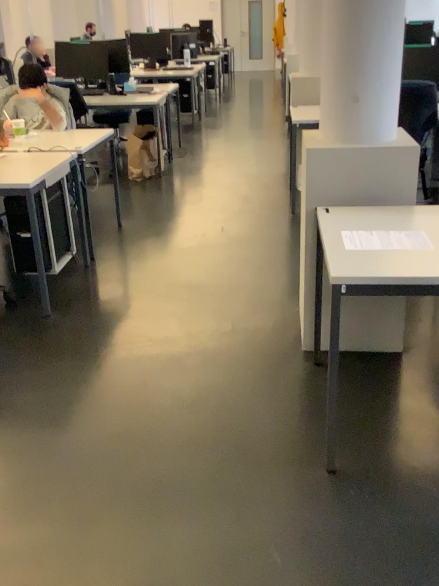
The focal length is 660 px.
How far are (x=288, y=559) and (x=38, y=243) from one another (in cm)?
235

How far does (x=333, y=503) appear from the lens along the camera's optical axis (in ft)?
7.09

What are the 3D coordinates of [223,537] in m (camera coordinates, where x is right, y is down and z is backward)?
(0.01, 0.74, -2.03)

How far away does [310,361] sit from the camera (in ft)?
9.78

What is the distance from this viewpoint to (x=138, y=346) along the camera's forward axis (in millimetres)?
3263

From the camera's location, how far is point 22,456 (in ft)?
8.08

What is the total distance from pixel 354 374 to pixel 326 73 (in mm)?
1304

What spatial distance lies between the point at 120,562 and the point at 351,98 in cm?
200

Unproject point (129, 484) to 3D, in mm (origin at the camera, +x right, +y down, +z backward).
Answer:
(-310, 656, -2291)

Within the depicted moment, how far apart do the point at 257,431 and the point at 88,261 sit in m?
2.07

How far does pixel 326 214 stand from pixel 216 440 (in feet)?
3.22

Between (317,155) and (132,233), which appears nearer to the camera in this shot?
(317,155)

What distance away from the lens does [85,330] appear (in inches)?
136

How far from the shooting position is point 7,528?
211 centimetres

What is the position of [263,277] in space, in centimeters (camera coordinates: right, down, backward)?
(27, -10, -406)

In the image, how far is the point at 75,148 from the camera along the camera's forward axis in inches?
168

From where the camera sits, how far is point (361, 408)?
2674 mm

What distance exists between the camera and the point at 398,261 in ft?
7.04

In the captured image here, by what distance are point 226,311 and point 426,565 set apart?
1921mm
